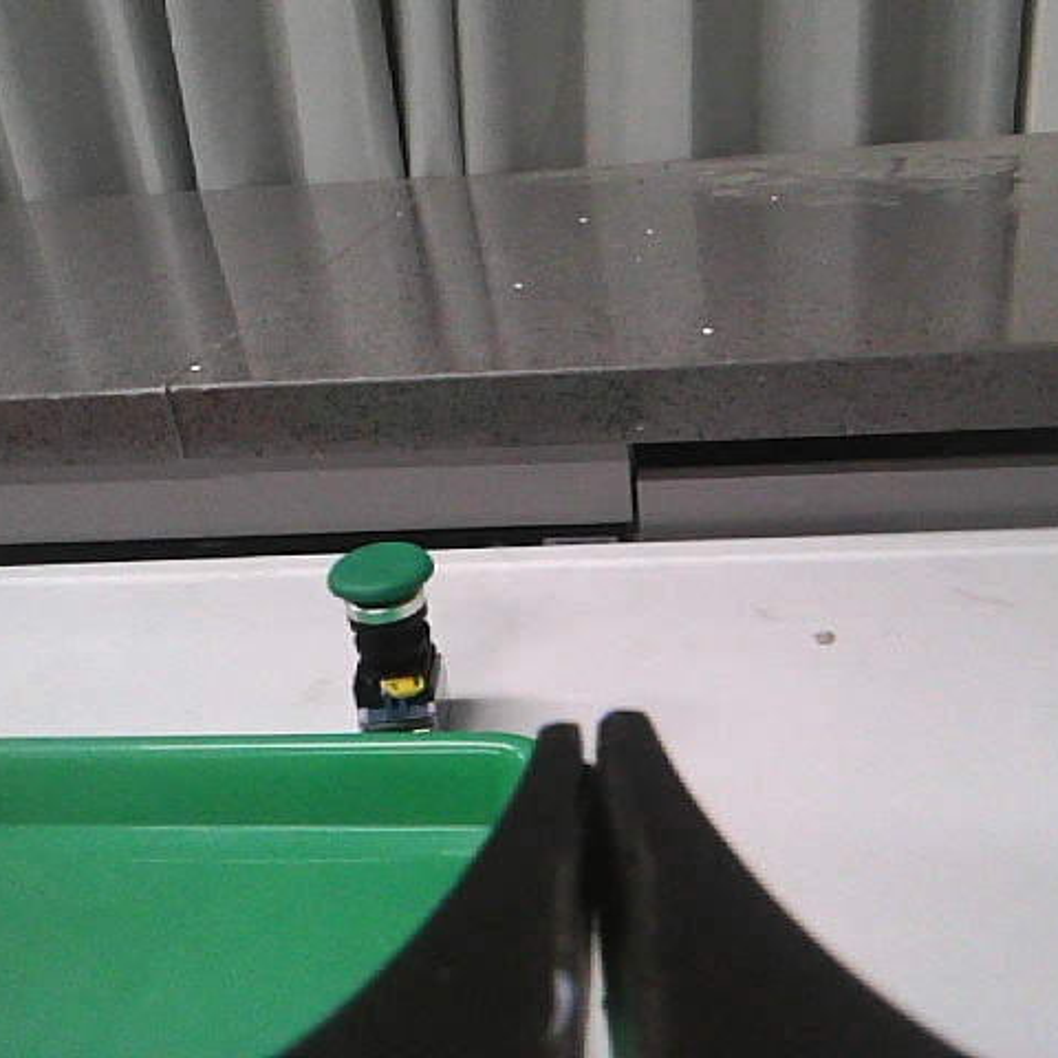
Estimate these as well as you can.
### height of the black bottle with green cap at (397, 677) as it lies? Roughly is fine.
Roughly 77 millimetres

